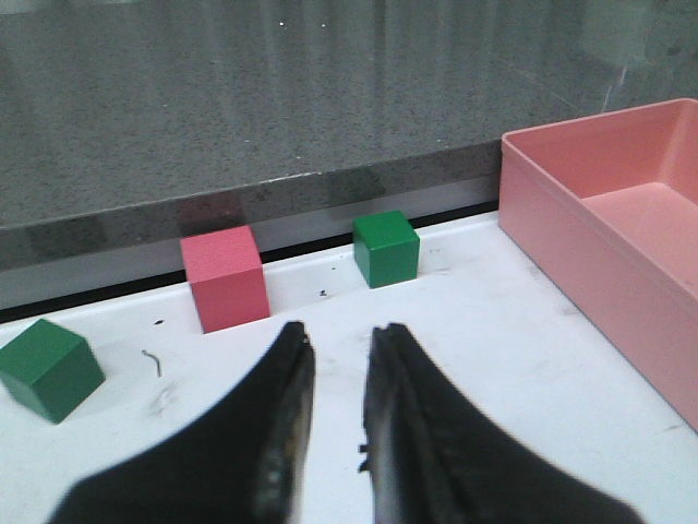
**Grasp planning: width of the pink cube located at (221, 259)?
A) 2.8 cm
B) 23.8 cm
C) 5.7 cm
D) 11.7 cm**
C

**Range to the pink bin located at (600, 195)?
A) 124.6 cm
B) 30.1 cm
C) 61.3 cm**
C

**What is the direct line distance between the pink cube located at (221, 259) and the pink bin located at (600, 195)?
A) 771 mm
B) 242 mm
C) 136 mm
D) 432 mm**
D

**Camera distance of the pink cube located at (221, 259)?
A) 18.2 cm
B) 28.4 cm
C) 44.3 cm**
C

